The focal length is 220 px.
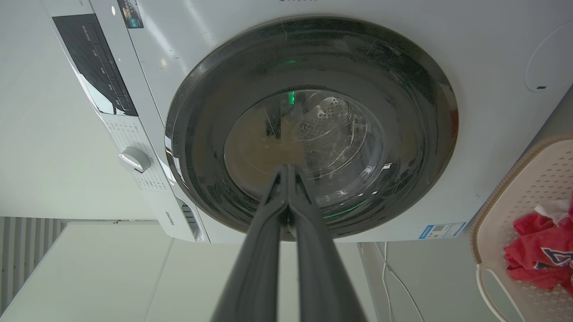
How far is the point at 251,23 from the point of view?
28.0cm

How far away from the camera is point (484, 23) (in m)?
0.290

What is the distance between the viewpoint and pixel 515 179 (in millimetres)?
343

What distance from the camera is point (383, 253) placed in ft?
3.789

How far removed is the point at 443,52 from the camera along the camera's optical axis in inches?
12.22

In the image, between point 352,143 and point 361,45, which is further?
point 352,143

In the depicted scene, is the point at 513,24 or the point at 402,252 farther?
the point at 402,252

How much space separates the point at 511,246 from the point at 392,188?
24.5cm

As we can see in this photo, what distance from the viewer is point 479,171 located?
459 millimetres

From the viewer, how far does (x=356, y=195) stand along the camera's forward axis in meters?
0.482

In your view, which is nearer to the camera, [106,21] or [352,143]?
[106,21]

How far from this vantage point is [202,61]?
0.916 ft

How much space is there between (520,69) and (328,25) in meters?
0.336

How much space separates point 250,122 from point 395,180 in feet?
0.957

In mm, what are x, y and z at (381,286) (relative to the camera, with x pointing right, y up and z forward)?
(524, -692, 1160)

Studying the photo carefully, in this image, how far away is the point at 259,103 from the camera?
322mm

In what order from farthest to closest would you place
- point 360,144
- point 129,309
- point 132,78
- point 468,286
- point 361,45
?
point 129,309 > point 468,286 > point 360,144 > point 132,78 > point 361,45

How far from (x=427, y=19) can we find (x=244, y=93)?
0.264m

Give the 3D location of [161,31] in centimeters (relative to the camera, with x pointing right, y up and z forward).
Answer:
(-16.4, 17.1, 28.9)

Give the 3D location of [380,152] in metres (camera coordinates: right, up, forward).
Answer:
(0.173, 0.011, 0.395)

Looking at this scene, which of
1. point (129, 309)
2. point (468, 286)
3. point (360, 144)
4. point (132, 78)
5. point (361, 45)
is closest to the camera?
point (361, 45)

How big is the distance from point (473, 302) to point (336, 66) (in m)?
0.776

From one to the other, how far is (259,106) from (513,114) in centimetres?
45.6
